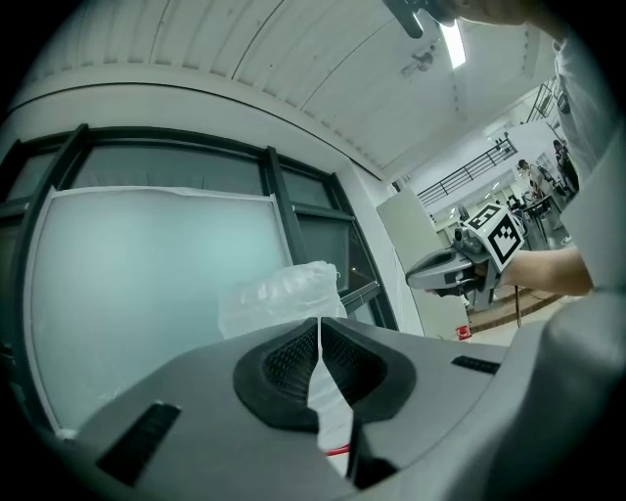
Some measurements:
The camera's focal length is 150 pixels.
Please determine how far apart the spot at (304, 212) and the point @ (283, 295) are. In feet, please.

3.1

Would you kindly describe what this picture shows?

A wide-angle view from a gripper shows its dark jaws in front of a pale panel and dark-framed windows, with a person's arm beside a second gripper bearing black-and-white markers on the right and more people in the background.

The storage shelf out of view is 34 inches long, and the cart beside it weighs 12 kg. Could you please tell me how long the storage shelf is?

34 inches.

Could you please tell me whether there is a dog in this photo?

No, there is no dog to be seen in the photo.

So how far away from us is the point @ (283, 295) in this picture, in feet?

0.8

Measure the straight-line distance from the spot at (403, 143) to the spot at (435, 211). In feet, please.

15.7

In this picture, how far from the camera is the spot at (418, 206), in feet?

3.8

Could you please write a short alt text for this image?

Fisheye view over a gripper's jaws in an indoor space with large windows and a marker-covered device at the right.

